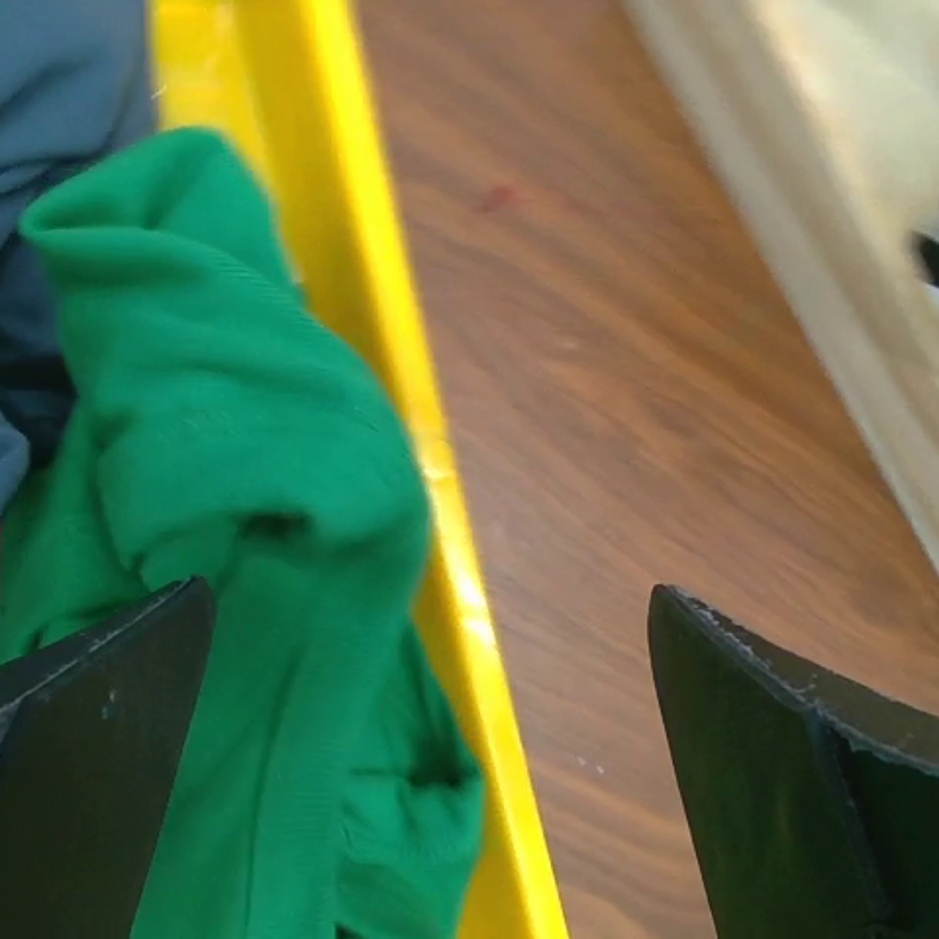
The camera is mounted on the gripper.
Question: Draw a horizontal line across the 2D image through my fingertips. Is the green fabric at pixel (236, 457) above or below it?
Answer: above

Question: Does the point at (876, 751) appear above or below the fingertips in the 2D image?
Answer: below

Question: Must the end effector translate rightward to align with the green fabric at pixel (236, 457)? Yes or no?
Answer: no

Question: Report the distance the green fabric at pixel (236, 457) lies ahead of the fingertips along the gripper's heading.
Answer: 22 millimetres

